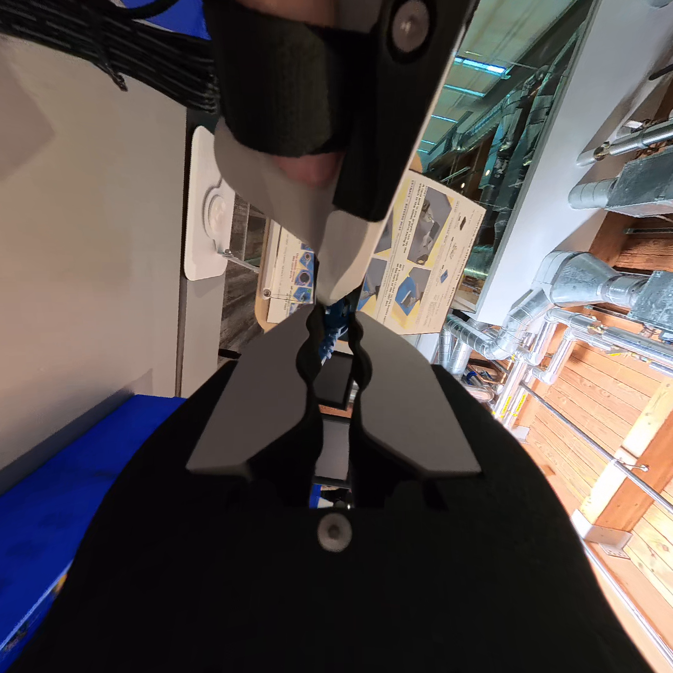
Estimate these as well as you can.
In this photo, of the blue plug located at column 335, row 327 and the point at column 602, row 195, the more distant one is the point at column 602, row 195.
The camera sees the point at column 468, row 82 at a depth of 464.7 cm.
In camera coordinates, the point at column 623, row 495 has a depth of 196.5 cm.
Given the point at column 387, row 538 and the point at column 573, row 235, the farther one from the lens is the point at column 573, row 235.
